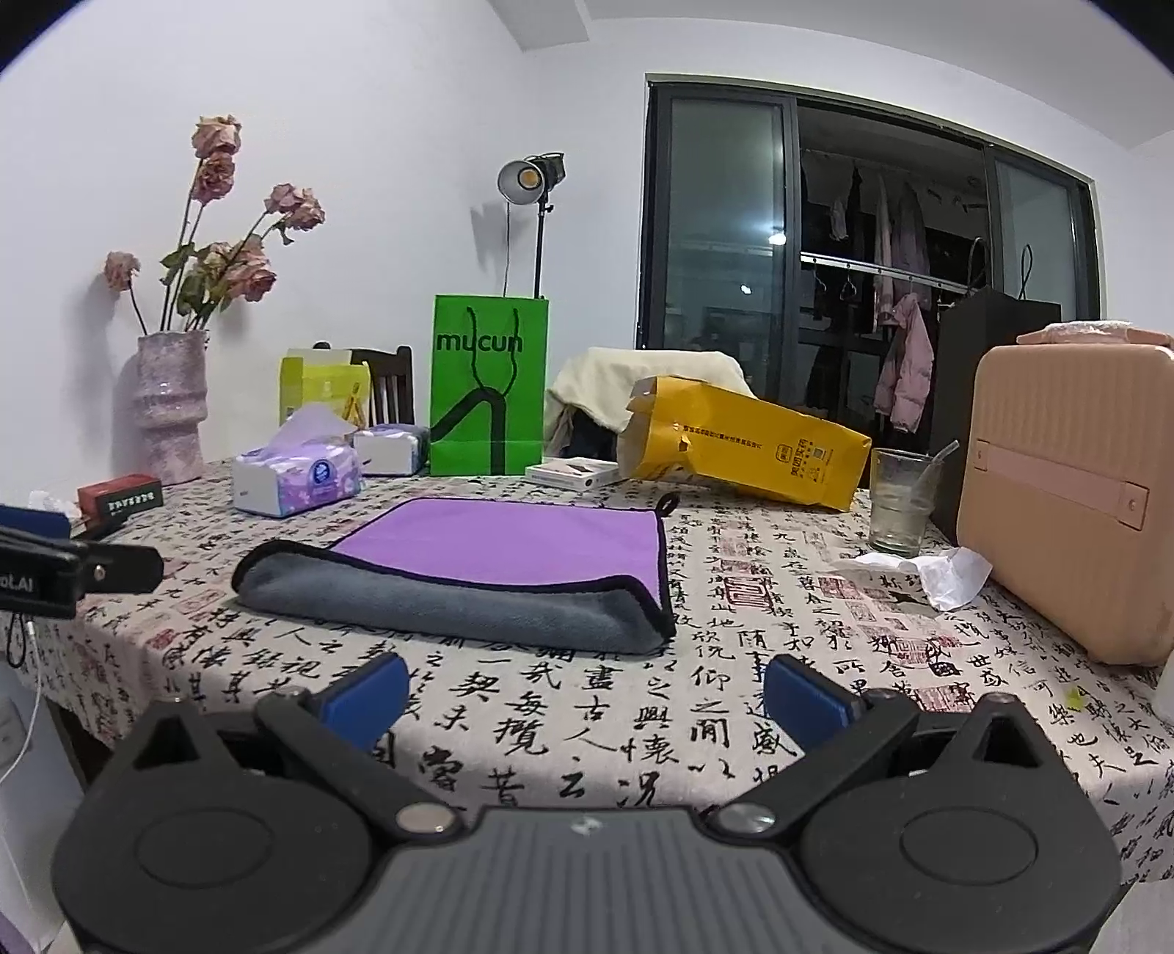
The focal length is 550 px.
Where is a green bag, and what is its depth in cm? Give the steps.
Pixel: (486, 343)
Endpoints: (430, 384), (544, 388)
Size in pixels = sqrt((544 - 430)^2 + (388 - 384)^2) = 114 px
Real size ≈ 17.1 cm
Depth = focal length * real size / size in pixels = 550 * 17.1 / 114 = 82.5 cm
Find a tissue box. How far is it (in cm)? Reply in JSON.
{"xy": [287, 481], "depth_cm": 52.3}
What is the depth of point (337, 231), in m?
1.11
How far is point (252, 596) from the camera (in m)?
0.31
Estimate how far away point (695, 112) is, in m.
1.94
